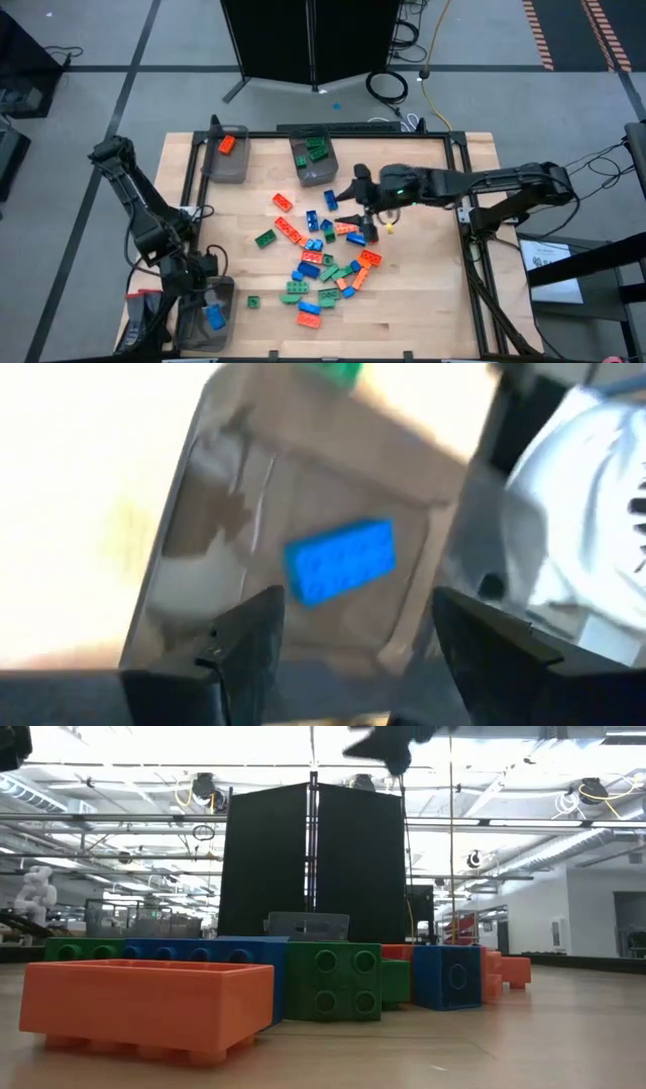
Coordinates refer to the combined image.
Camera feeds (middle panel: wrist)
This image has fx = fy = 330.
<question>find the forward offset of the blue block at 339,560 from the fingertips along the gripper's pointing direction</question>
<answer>around 3.5in</answer>
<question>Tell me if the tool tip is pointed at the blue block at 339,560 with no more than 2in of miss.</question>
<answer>yes</answer>
